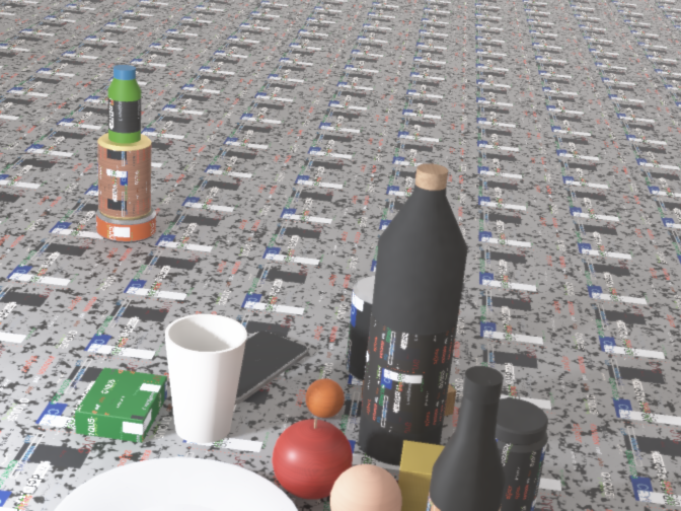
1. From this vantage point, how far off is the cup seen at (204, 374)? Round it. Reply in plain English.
The cup seen at (204, 374) sits about 43 inches away.
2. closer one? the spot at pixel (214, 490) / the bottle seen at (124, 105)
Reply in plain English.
The spot at pixel (214, 490), by the look of it.
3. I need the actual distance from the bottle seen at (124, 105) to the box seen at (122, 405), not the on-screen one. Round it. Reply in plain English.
They're about 20 inches apart.
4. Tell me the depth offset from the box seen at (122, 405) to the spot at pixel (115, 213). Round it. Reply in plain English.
16 inches behind.
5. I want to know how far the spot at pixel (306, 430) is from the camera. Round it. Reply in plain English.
Looks like 41 inches.
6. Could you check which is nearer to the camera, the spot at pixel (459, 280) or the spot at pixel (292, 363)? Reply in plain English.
Pretty sure it's the spot at pixel (459, 280).
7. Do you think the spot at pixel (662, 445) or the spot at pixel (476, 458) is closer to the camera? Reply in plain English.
Pretty sure it's the spot at pixel (476, 458).
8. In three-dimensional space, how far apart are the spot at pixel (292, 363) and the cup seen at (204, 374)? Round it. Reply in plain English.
It's about 8 inches.
